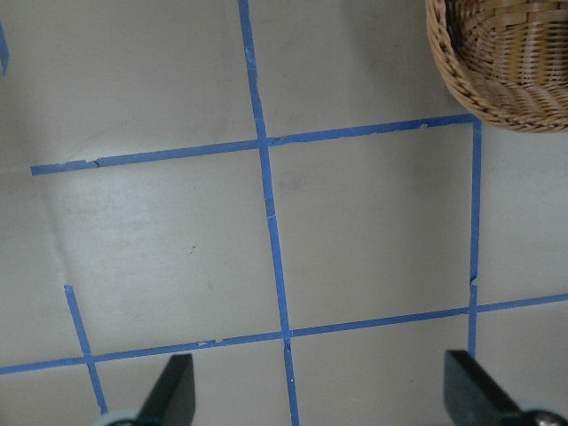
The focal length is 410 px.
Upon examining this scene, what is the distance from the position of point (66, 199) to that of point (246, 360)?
0.288 m

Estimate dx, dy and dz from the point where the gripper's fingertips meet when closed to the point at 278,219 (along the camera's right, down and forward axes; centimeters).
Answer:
(-2.0, -5.0, 31.2)

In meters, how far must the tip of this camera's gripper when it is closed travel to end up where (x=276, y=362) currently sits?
0.392

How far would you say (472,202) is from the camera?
0.480 metres

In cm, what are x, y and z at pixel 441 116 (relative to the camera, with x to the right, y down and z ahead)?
(16.9, -10.5, 44.8)

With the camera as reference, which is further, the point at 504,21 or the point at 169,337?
the point at 169,337

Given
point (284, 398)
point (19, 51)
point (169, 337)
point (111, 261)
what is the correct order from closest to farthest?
1. point (19, 51)
2. point (111, 261)
3. point (169, 337)
4. point (284, 398)

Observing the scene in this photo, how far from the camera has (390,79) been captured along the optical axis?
1.423 feet

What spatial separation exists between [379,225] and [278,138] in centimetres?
15.6

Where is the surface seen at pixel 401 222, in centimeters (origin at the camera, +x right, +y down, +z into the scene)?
(13.5, 1.1, 48.2)

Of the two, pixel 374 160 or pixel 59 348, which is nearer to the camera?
pixel 374 160

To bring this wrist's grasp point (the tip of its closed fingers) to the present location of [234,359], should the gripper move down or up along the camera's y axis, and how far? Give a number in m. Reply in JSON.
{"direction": "down", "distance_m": 0.129}

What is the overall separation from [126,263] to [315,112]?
0.274 metres

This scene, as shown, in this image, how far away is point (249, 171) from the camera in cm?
45.4

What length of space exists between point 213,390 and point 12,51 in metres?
0.448

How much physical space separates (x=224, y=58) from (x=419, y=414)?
520 mm

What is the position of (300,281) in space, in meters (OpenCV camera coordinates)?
(0.018, 0.083, 0.497)

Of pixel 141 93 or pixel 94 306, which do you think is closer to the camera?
pixel 141 93

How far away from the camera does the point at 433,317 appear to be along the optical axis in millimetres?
522

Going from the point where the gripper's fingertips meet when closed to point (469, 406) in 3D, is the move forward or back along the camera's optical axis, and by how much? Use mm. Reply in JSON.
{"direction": "back", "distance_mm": 36}

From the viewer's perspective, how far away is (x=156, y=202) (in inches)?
18.02

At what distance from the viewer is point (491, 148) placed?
1.516 feet

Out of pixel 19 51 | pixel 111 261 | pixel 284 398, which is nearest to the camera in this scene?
pixel 19 51

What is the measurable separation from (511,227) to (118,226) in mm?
458

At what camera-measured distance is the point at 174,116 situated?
43.2 cm

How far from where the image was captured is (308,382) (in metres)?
0.540

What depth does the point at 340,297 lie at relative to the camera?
1.661 feet
